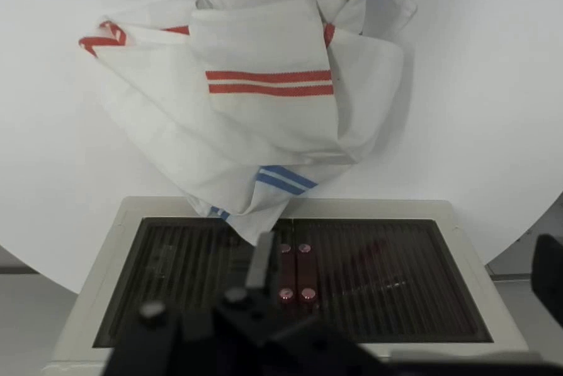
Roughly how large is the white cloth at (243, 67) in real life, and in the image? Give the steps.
Physical size ≈ 25.6 cm
Edge pixels: (190, 0), (330, 178)
Size in the image = √((330 − 190)² + (178 − 0)²) = 226 px
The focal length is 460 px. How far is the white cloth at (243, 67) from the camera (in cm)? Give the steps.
Depth = focal length × physical size / size in the image = 460 × 25.6 / 226 = 52.1 cm
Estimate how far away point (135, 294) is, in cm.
49.7
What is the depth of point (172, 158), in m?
0.521
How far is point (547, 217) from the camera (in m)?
1.135
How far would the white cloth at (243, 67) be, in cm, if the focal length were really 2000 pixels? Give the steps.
Depth = focal length × physical size / size in the image = 2000 × 25.6 / 226 = 226.5 cm
